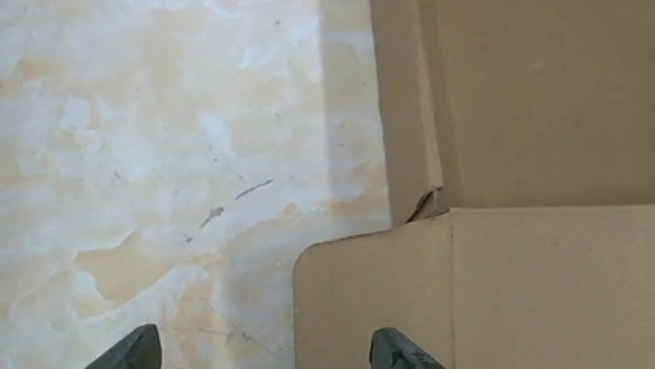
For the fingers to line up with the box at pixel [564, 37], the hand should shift 15 centimetres to the right.
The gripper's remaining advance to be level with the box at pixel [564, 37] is 21 centimetres.
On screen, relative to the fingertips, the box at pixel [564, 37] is higher.
